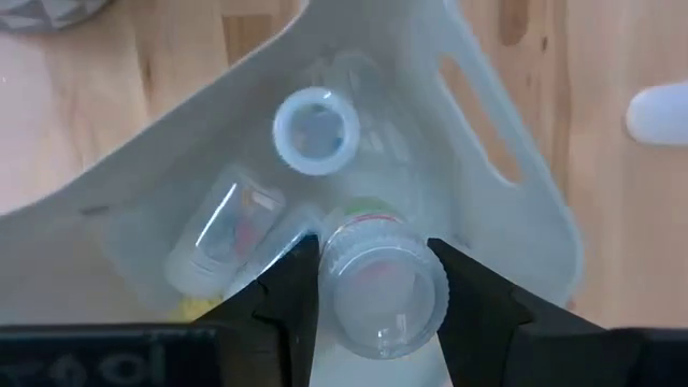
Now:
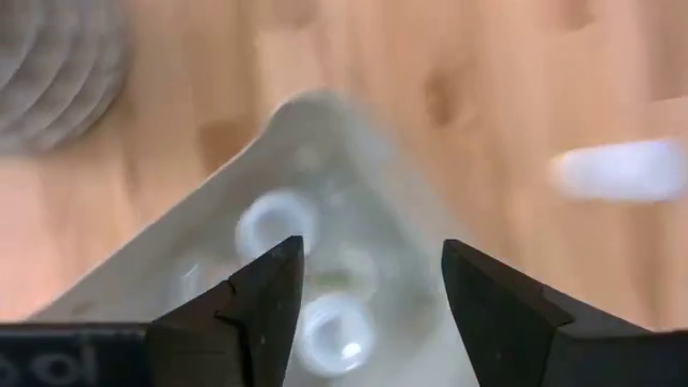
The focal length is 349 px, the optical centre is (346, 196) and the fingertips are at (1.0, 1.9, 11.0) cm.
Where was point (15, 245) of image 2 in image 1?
[22, 133]
